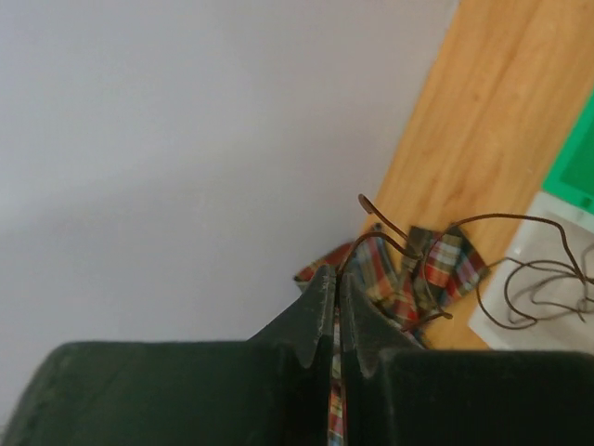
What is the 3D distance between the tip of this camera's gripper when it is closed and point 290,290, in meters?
0.467

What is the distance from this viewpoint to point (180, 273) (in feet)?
1.730

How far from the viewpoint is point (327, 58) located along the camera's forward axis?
453 mm

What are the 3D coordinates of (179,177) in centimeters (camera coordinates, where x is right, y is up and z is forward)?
(-13.0, 5.0, 46.6)

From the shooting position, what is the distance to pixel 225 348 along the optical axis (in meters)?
0.035

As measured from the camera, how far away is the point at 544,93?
13.93 inches

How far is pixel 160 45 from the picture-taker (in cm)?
39.7

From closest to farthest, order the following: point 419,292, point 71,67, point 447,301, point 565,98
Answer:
1. point 565,98
2. point 71,67
3. point 447,301
4. point 419,292

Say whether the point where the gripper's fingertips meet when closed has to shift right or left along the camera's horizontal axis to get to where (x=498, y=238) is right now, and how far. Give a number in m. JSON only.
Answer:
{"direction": "right", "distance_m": 0.186}

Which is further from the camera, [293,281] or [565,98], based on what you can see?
[293,281]

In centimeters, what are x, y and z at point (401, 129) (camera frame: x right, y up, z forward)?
(14.2, 12.6, 53.3)

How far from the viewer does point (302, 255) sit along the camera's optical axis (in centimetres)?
58.2

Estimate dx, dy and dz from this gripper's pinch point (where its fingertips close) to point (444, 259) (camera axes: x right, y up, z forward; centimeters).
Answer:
(14.4, -2.0, 27.0)

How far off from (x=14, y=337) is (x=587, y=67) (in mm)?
655

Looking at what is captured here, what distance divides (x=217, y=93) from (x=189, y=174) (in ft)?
0.314

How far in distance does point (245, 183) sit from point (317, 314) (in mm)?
411

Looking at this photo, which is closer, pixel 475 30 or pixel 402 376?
pixel 402 376

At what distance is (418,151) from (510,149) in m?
0.136

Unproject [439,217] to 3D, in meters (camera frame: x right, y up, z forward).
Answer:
(0.167, 0.006, 0.455)

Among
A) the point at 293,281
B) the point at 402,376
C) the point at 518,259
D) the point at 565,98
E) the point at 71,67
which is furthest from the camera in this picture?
the point at 293,281

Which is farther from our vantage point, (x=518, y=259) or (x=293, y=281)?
(x=293, y=281)

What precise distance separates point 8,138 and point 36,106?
0.040 meters

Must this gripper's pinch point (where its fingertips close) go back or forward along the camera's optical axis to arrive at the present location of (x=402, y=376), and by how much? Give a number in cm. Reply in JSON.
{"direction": "back", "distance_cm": 11.6}

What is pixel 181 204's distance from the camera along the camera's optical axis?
18.97 inches

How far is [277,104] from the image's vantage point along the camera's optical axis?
46.2 cm

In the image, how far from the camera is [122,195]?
455 millimetres

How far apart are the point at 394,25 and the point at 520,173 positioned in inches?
8.97
